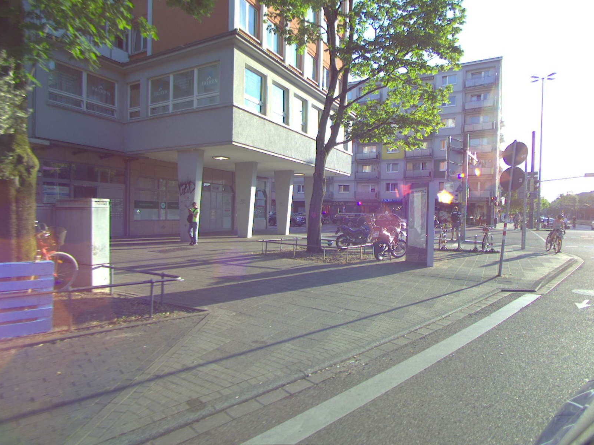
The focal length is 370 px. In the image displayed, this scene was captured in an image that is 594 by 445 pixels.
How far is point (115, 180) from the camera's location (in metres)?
19.4

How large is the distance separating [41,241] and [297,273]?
5122mm

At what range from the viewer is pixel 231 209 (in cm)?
2514

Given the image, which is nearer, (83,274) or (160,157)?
(83,274)

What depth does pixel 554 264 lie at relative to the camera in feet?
34.9

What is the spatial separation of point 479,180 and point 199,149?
44085 millimetres

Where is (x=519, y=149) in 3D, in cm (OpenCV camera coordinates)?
(535, -170, 908)

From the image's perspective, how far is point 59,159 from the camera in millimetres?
15245

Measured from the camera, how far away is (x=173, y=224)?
68.1ft

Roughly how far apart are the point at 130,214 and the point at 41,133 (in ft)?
17.0

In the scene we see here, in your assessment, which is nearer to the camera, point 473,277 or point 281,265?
point 473,277

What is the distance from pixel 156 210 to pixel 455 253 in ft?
48.7

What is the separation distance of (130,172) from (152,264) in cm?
991

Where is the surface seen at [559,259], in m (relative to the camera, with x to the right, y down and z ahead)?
(8.24, 1.11, 11.92)

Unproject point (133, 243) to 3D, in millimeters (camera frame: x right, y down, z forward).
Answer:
(-6461, 821, 14355)

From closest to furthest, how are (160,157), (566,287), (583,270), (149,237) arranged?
(566,287) → (583,270) → (149,237) → (160,157)

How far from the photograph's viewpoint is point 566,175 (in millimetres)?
44475

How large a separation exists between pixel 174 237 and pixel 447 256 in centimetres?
1207

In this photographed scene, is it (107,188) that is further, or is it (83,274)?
(107,188)

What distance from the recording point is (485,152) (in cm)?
4850

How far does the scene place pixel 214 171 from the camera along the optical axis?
921 inches

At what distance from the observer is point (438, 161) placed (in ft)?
168

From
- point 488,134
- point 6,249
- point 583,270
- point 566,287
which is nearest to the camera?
point 6,249
